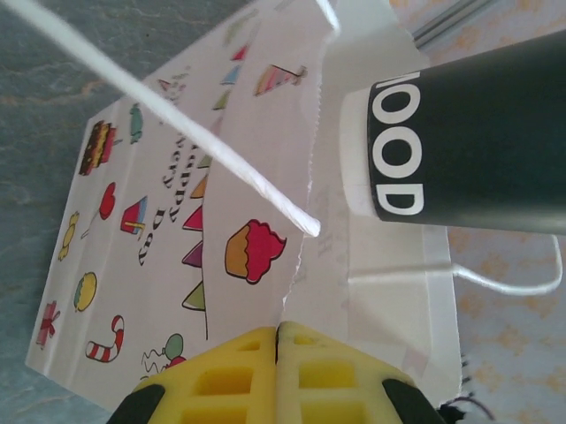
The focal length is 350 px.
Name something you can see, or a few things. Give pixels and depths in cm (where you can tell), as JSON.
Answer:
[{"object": "small black paper coffee cup", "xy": [478, 150], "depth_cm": 12.2}, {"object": "white paper bag", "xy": [177, 221]}]

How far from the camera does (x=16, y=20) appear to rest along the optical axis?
1.173ft

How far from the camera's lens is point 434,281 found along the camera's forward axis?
0.620ft

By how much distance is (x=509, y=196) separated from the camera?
0.121 meters

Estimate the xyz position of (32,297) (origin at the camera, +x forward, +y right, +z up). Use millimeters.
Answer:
(311, -223, -76)

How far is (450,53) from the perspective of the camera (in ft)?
2.592

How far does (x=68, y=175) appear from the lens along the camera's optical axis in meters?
0.353

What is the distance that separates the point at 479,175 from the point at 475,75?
3.7 centimetres

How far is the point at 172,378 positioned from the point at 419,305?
0.527 ft

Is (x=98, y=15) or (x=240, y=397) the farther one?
(x=98, y=15)

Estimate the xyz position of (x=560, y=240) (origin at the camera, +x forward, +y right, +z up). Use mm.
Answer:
(622, 508, -50)

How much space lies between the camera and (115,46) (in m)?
0.418

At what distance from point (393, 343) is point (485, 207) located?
10.1cm

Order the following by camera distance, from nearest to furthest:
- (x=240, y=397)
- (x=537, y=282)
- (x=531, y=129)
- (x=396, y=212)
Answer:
(x=240, y=397)
(x=531, y=129)
(x=396, y=212)
(x=537, y=282)

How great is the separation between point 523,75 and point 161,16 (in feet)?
1.582

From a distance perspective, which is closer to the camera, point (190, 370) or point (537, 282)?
point (190, 370)

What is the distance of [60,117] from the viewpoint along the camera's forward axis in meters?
0.362

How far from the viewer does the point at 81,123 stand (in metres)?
0.373
